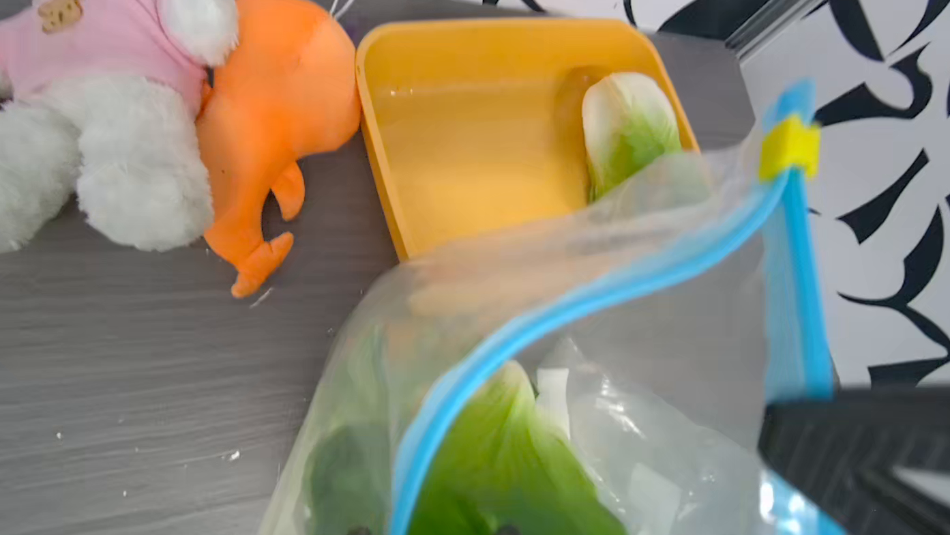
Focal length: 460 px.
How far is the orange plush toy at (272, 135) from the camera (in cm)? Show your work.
Real span ≈ 19.5 cm
Edge pixels: (229, 261), (317, 5)
Apparent span = √((317 − 229)² + (261 − 5)²) = 271 px
Distance from the camera = focal length × real span / apparent span = 460 × 19.5 / 271 = 33.1 cm
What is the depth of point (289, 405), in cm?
36.3
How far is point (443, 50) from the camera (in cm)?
43.7
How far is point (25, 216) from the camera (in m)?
0.280
